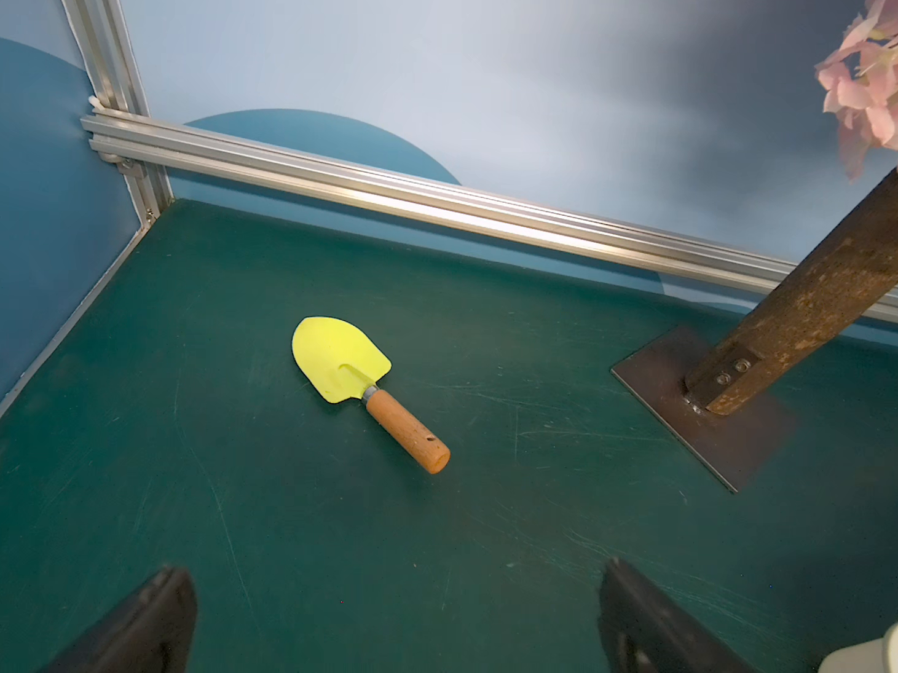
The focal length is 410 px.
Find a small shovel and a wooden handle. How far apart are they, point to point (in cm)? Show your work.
Small shovel: pixel (343, 364), depth ≈ 37.4 cm
Wooden handle: pixel (425, 446), depth ≈ 30.5 cm
Gap in the image plane ≈ 8.6 cm
Depth gap = 37.4 - 30.5 = 6.9 cm
Total distance = √(gap in the image plane² + depth gap²) = √(8.6² + 6.9²) = 11.0 cm
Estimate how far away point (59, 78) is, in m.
0.366
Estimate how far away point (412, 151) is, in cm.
45.3
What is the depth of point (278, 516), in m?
0.293
